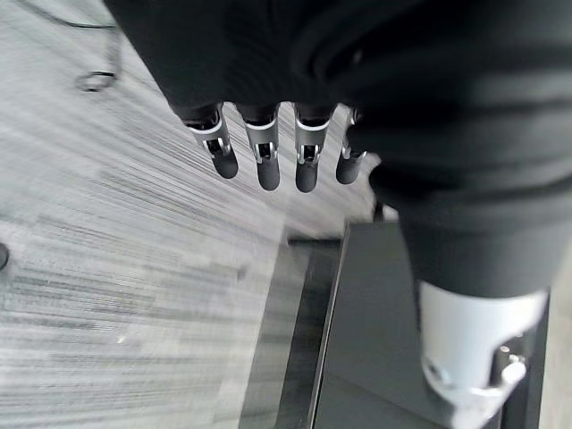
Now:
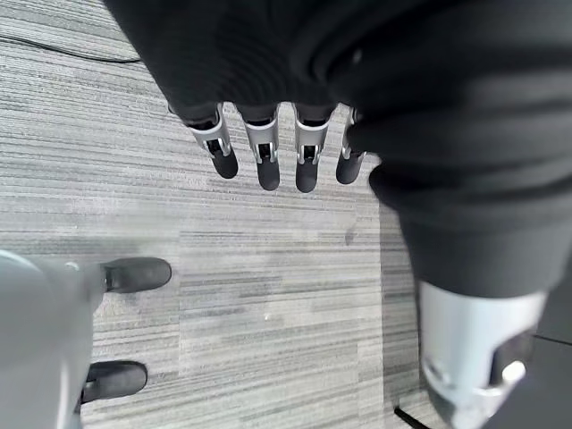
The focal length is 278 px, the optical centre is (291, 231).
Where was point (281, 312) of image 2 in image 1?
[142, 337]
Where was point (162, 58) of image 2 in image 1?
on the gripper
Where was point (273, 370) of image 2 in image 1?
[110, 403]
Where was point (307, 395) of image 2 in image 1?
out of view
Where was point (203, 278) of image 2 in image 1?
[51, 278]
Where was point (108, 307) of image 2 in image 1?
out of view
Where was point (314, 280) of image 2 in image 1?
[191, 307]
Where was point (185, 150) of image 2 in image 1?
[81, 131]
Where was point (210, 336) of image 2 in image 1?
[37, 350]
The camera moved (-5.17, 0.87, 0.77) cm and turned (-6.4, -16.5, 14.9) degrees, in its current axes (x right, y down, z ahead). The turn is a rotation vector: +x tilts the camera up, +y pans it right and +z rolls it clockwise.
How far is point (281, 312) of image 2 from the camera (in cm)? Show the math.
In image 1: (142, 337)
Lens distortion: small
With the camera's turn undone = (142, 337) rotated by (6.4, 16.5, -14.9) degrees = (260, 316)
Shift in x = 260 - 281 = -21 px
Pixels from centre = 260 - 291 = -31 px
Depth = (focal length * move right - pixels from centre * move ahead) / shift = (278 * (-5.17) - (-31) * 0.77) / (-21) = (-1437.26 - (-23.87)) / (-21) = -1413.39 / (-21) = 67.3 cm
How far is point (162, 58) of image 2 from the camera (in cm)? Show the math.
In image 1: it moves with the camera, so can't triangulate
Depth by eye ≈ 7.1 cm
